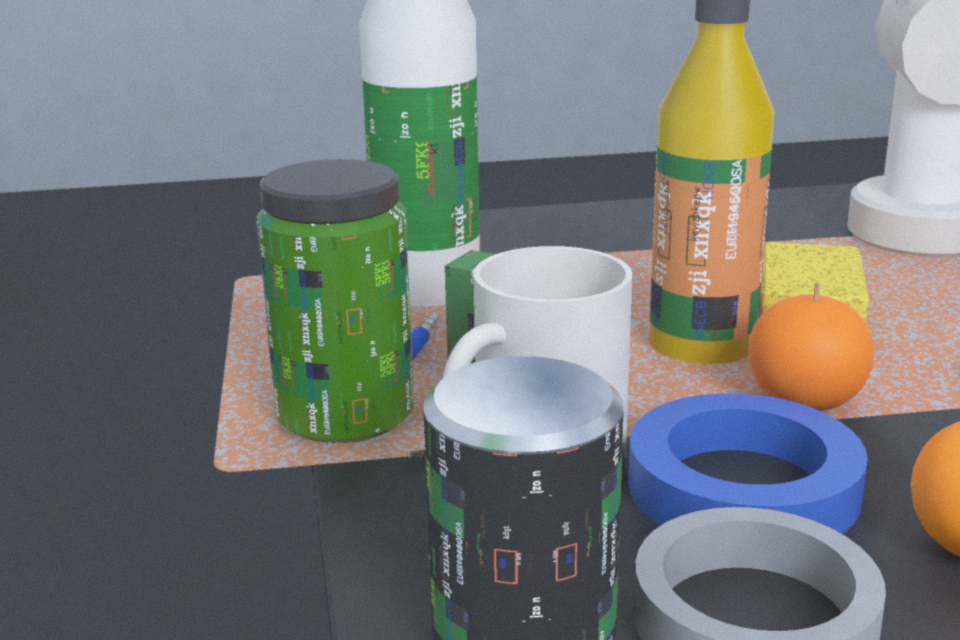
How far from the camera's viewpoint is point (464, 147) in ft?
2.561

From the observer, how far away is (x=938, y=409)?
0.657 m

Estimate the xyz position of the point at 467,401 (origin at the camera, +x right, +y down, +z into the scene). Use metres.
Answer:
(-0.005, 0.030, 0.432)

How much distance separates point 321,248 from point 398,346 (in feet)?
0.240

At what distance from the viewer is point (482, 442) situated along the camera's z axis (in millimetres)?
409

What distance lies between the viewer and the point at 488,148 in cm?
422.3

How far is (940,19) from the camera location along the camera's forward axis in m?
0.824

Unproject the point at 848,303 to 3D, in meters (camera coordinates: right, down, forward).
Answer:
(0.228, -0.010, 0.733)

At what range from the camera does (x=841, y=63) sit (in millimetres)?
4339

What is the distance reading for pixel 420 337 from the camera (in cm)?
73.6

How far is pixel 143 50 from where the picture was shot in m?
3.888

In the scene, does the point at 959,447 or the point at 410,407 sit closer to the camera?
the point at 959,447

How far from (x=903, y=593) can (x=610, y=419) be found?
0.176 meters

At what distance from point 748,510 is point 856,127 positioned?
4.213 metres

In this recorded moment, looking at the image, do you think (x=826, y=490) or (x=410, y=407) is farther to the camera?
(x=410, y=407)

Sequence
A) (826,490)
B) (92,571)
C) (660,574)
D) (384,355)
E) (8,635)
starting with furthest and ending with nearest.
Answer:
(92,571)
(8,635)
(384,355)
(826,490)
(660,574)

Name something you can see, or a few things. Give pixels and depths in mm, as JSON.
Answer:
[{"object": "can", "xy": [523, 501], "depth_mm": 413}, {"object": "jar", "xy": [336, 298], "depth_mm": 594}]

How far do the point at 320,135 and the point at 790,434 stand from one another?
363.5 cm
